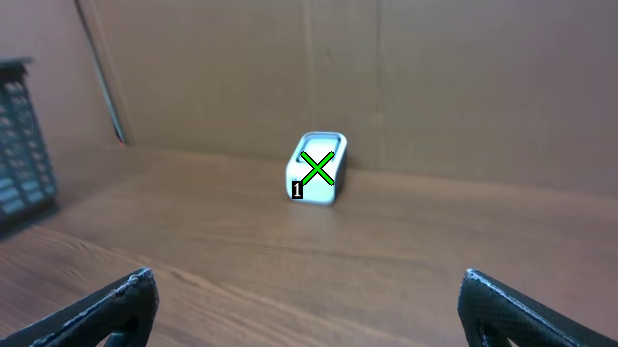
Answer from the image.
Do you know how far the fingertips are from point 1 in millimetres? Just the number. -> 445
